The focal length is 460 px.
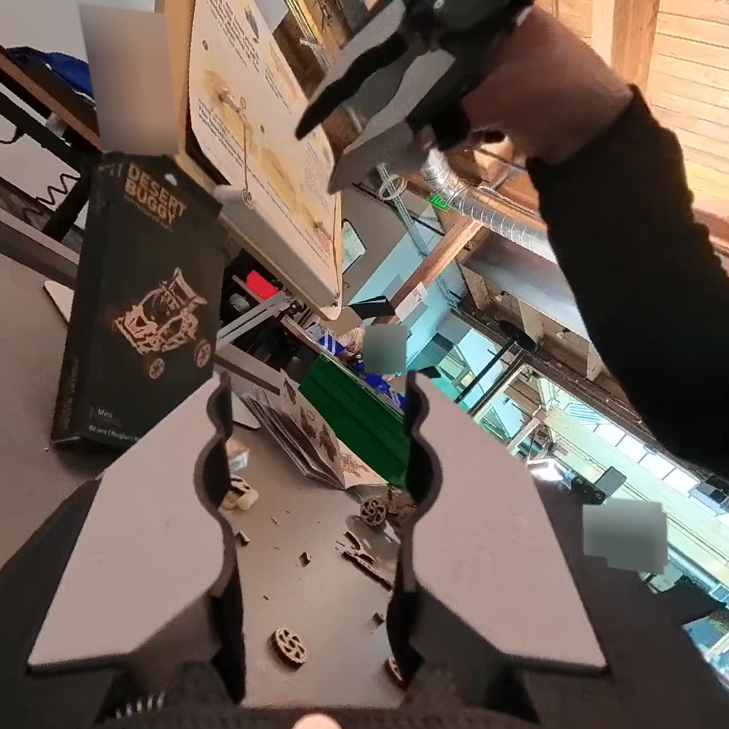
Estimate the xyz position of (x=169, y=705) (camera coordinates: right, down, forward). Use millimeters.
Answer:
(-24, 42, 49)

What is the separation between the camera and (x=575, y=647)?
6.1 centimetres

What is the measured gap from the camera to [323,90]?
1.137 ft

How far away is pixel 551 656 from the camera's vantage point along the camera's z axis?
0.059 meters

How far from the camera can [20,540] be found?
15.9 cm

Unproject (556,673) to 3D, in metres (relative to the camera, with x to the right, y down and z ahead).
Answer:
(0.024, 0.041, 0.058)

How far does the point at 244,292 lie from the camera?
131.34 inches

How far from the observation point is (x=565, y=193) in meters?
0.376

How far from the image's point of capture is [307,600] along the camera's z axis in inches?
10.85

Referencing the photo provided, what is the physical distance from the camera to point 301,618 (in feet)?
0.831

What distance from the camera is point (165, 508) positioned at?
0.256 ft
